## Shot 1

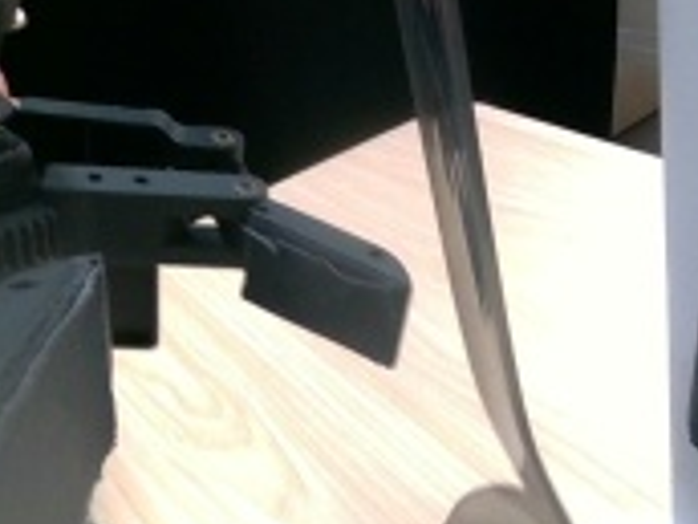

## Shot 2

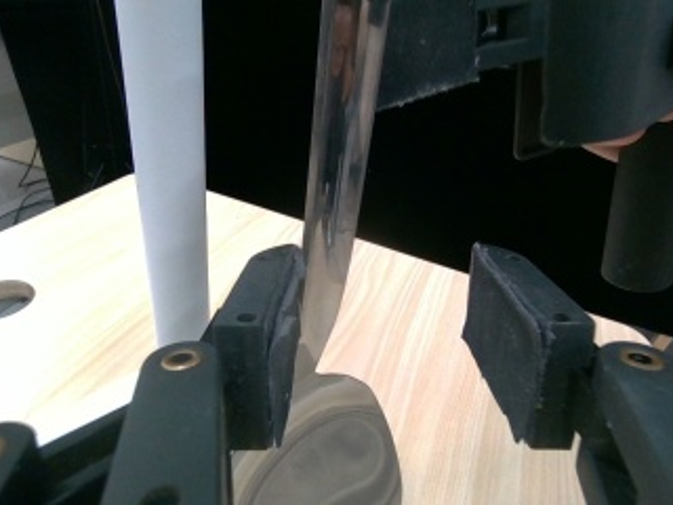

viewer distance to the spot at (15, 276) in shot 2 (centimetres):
39
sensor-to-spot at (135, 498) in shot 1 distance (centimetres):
42
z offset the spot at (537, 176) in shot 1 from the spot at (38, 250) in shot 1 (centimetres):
42
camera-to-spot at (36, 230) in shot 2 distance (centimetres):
45
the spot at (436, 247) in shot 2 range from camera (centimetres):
116
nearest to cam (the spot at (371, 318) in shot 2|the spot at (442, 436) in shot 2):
spot at (442, 436) in shot 2
